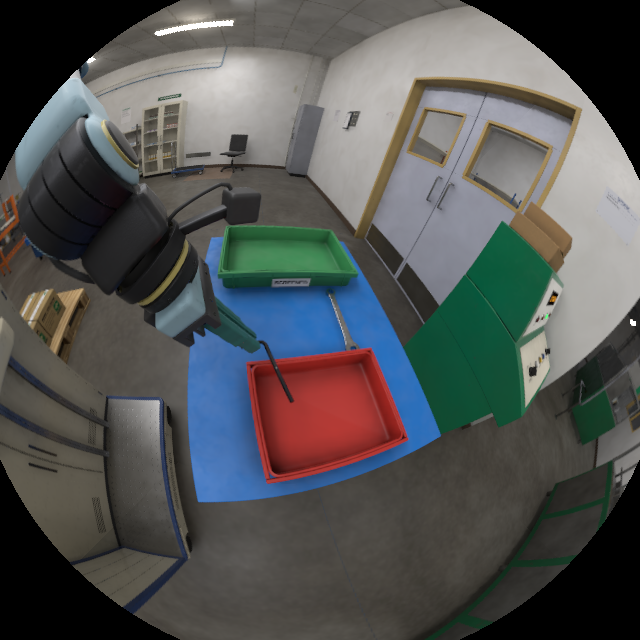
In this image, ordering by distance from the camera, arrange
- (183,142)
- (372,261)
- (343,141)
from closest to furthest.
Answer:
(372,261), (343,141), (183,142)

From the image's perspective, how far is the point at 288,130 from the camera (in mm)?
3569

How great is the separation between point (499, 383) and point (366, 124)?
2.975 metres

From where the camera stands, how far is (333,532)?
635 millimetres

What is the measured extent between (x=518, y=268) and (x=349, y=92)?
3802 millimetres

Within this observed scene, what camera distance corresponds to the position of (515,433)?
3.779 feet

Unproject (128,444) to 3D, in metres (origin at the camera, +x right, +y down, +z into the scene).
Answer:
(-0.839, 0.546, 0.527)

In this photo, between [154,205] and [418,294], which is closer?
[154,205]

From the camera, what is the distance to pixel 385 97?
4.391ft

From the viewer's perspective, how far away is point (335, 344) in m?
0.396

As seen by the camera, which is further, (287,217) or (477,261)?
(287,217)

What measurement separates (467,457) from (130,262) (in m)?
1.762

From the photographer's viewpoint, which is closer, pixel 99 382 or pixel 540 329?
pixel 540 329

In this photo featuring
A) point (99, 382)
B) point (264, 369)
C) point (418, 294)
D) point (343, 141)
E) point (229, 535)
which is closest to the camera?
point (264, 369)

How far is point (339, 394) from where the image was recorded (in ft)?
1.078

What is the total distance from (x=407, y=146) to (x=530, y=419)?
10.477 ft

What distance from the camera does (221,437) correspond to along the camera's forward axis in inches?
9.56

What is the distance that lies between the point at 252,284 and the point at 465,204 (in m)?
1.601

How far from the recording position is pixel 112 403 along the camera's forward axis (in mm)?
597

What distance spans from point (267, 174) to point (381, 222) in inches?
128.82

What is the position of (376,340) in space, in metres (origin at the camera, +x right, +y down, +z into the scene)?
(0.118, 0.043, 0.427)

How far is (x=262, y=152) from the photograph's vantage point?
152.90 inches

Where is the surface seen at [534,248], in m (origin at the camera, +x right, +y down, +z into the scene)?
(0.591, -0.197, 0.337)
